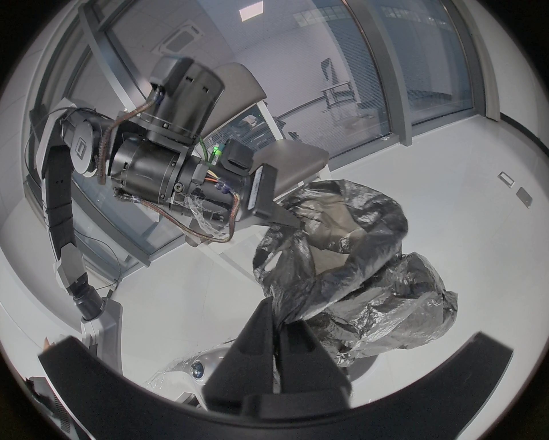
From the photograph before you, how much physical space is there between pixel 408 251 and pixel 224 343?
0.84m

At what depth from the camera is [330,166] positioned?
3.246 ft

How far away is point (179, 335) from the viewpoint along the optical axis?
0.64 m

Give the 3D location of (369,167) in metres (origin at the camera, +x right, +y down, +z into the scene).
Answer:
(0.624, -0.340, 0.833)

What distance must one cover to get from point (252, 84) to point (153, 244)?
1.90 m

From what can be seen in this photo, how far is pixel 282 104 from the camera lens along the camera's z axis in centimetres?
79.2

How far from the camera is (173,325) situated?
707mm

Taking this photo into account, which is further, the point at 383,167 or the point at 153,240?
the point at 153,240

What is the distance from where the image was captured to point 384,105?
744mm

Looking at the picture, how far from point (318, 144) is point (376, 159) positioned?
42.4 cm

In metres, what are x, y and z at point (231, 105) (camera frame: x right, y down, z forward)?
(-0.156, -0.413, 0.444)

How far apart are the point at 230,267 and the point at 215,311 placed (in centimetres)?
45.8

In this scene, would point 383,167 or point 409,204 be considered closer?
point 409,204

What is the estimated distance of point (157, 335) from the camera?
693 mm

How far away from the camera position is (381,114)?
2.600 ft

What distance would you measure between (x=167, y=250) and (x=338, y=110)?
2.07 meters

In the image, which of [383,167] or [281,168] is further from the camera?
[383,167]

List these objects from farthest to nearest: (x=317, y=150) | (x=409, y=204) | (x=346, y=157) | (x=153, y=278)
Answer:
(x=153, y=278) → (x=346, y=157) → (x=409, y=204) → (x=317, y=150)

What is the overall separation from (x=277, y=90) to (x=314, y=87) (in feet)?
0.77

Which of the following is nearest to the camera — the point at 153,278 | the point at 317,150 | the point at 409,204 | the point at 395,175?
the point at 317,150

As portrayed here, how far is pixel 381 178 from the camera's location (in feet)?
2.38

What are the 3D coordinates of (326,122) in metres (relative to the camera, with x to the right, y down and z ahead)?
(0.356, -0.661, 0.868)

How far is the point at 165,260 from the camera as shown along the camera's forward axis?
4.369ft
